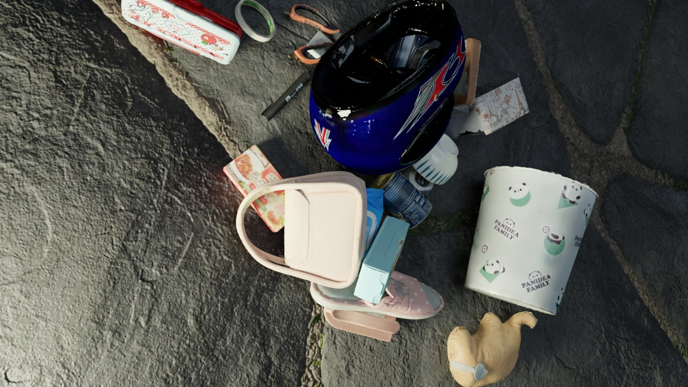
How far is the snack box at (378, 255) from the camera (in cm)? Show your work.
Opposite edges: (397, 218), (364, 300)
True size across the line of sight ~ 16.3 cm
Apparent size = sqrt((397 - 364)**2 + (300 - 218)**2) = 88 px
Focal length ~ 490 px
Depth = focal length * true size / apparent size = 490 * 16.3 / 88 = 90.8 cm
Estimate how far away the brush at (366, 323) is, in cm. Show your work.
Opposite edges: (323, 310), (399, 330)
True size across the line of sight ~ 14.9 cm
Apparent size = sqrt((399 - 323)**2 + (330 - 310)**2) = 79 px
Depth = focal length * true size / apparent size = 490 * 14.9 / 79 = 92.4 cm
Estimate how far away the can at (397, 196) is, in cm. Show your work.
Opposite edges: (378, 177), (423, 220)
True size across the line of sight ~ 12.7 cm
Apparent size = sqrt((423 - 378)**2 + (220 - 177)**2) = 62 px
Depth = focal length * true size / apparent size = 490 * 12.7 / 62 = 100.4 cm
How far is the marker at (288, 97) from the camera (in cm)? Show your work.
Opposite edges: (265, 117), (312, 71)
True size across the line of sight ~ 12.8 cm
Apparent size = sqrt((312 - 265)**2 + (117 - 71)**2) = 66 px
Depth = focal length * true size / apparent size = 490 * 12.8 / 66 = 95.0 cm
